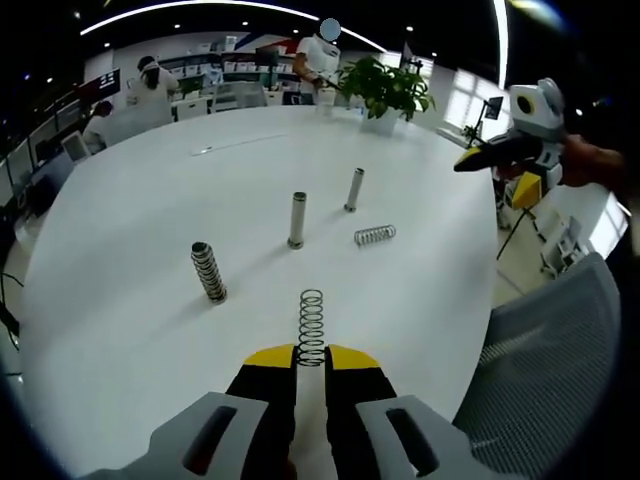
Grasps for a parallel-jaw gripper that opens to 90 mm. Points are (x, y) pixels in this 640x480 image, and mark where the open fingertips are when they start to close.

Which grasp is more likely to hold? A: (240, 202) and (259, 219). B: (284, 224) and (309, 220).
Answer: B

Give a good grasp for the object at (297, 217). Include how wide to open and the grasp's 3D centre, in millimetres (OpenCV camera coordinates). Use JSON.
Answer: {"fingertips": [[287, 210], [309, 237]], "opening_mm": 44, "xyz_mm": [-16, -25, 198]}

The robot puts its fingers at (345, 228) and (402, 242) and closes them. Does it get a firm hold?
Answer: No

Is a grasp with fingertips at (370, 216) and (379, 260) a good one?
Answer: No

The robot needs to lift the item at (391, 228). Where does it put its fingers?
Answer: [[362, 221], [388, 252]]

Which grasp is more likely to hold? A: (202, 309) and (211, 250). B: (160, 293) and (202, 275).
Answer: A

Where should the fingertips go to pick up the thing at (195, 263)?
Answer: [[188, 286], [233, 268]]

